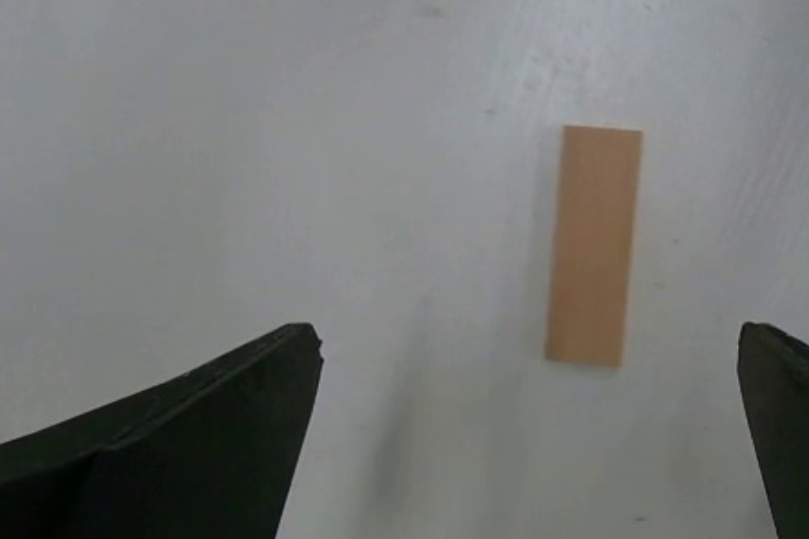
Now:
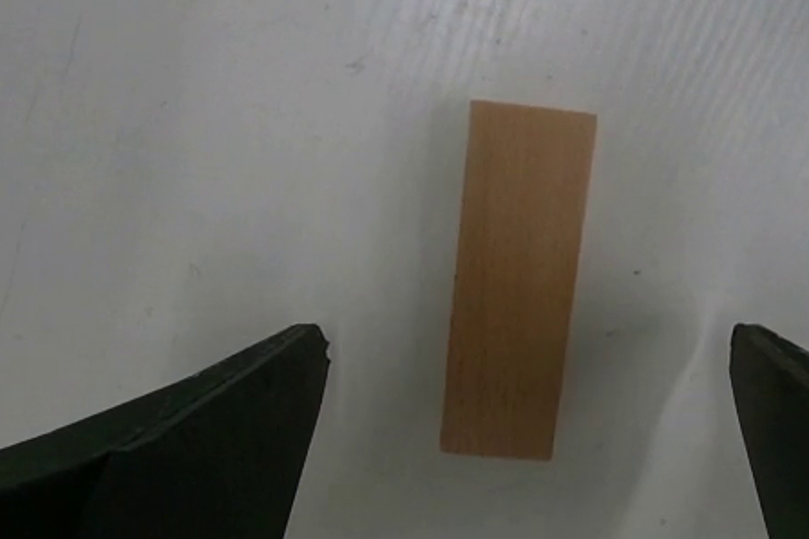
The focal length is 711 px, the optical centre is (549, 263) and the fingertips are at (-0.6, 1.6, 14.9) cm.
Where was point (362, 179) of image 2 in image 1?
[494, 182]
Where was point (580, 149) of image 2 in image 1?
[632, 152]
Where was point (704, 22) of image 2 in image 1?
[712, 73]
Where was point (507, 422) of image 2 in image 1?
[588, 335]
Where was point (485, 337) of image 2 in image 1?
[573, 279]
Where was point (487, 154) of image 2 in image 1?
[573, 158]
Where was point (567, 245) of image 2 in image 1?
[625, 216]
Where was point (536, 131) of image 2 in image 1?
[604, 141]
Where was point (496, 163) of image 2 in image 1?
[579, 164]
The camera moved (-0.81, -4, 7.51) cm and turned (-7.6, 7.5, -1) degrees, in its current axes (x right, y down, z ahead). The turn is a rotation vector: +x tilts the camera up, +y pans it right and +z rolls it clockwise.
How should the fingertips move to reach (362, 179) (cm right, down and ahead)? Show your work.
Match in image 1: (494, 182)
Lens distortion: small
Corrected for the turn = (494, 182) rotated by (7.6, -7.5, 1) degrees = (399, 80)
Parallax in y = 80 - 179 = -99 px
Pixels from centre = 80 - 263 = -183 px
Depth = (focal length * move down - pixels from centre * move ahead) / parallax = (711 * (-4) - (-183) * 7.51) / (-99) = (-2844 - (-1374.33)) / (-99) = -1469.67 / (-99) = 14.8 cm
Right of the camera = (x - centre x) * depth / focal length = (362 - 549) * 14.8 / 711 = -3.9 cm
Down from the camera = (y - centre y) * depth / focal length = (179 - 263) * 14.8 / 711 = -1.7 cm
Offset = (right, down, depth) - fingertips = (-3.9, -1.7, 14.8) - (-0.6, 1.6, 14.9) = (-3.3, -3.3, -0.1) cm
Between the fingers? no
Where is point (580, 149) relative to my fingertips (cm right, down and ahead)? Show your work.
Match in image 1: (632, 152)
Lens distortion: small
Corrected for the turn = (632, 152) rotated by (7.6, -7.5, 1) degrees = (542, 54)
Parallax in y = 54 - 149 = -95 px
Pixels from centre = 54 - 263 = -209 px
Depth = (focal length * move down - pixels from centre * move ahead) / parallax = (711 * (-4) - (-209) * 7.51) / (-95) = (-2844 - (-1569.59)) / (-95) = -1274.41 / (-95) = 13.4 cm
Right of the camera = (x - centre x) * depth / focal length = (580 - 549) * 13.4 / 711 = 0.6 cm
Down from the camera = (y - centre y) * depth / focal length = (149 - 263) * 13.4 / 711 = -2.1 cm
Offset = (right, down, depth) - fingertips = (0.6, -2.1, 13.4) - (-0.6, 1.6, 14.9) = (1.2, -3.7, -1.5) cm
Between the fingers? no
